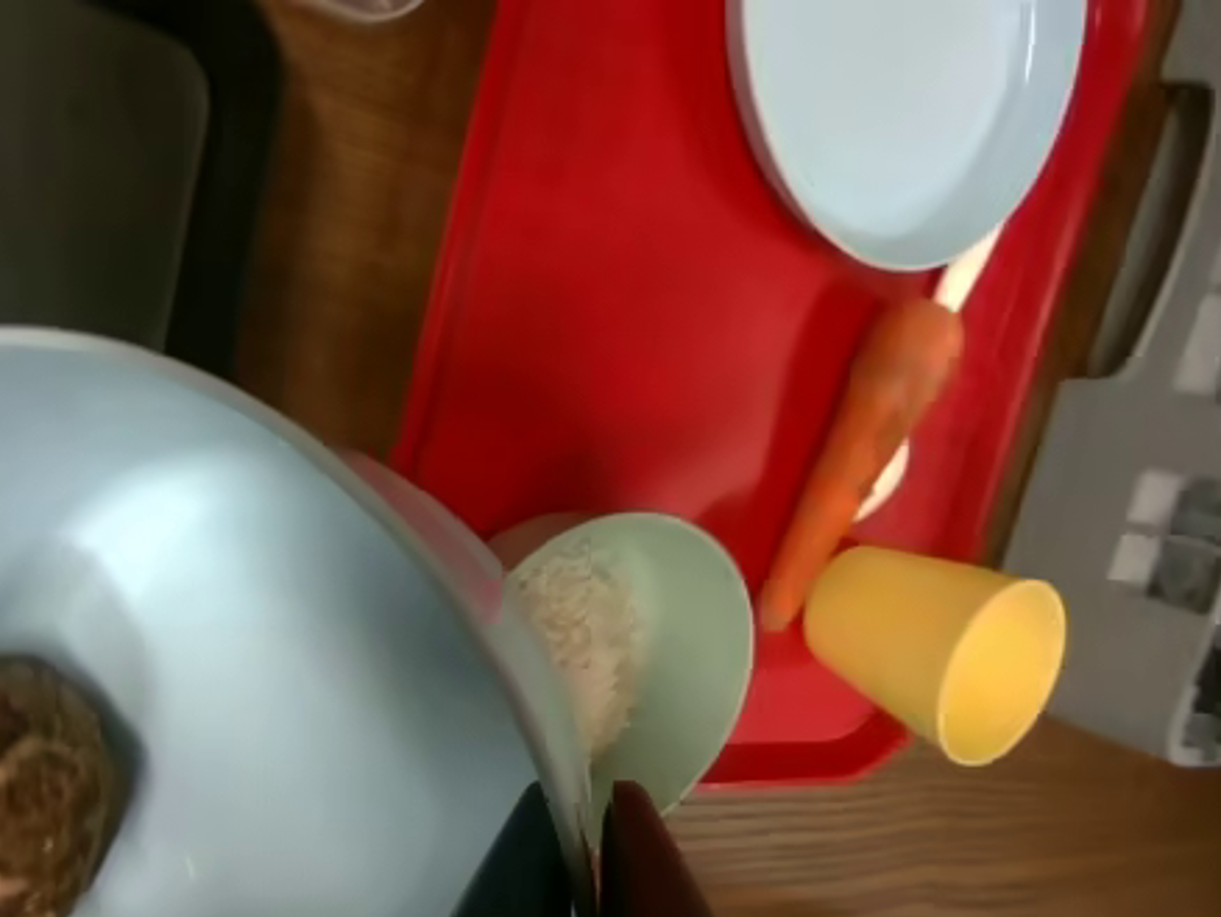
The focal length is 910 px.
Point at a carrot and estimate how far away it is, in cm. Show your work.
Position in the image: (910, 349)
Endpoints: (771, 628), (933, 304)
Size in pixels = √((933 − 771)² + (628 − 304)²) = 362 px
Real size ≈ 14.2 cm
Depth = focal length × real size ÷ size in pixels = 910 × 14.2 ÷ 362 = 35.7 cm
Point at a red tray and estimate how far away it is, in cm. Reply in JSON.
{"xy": [650, 316], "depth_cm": 31.9}
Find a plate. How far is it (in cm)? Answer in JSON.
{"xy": [904, 93], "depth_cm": 35.1}
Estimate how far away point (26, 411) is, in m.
0.112
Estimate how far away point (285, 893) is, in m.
0.142
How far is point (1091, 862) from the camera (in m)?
0.627
